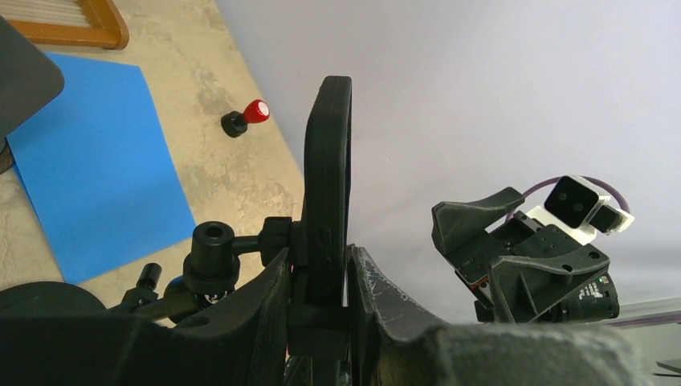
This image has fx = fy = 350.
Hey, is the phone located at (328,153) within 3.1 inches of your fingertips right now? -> Yes
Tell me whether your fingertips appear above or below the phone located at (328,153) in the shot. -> Below
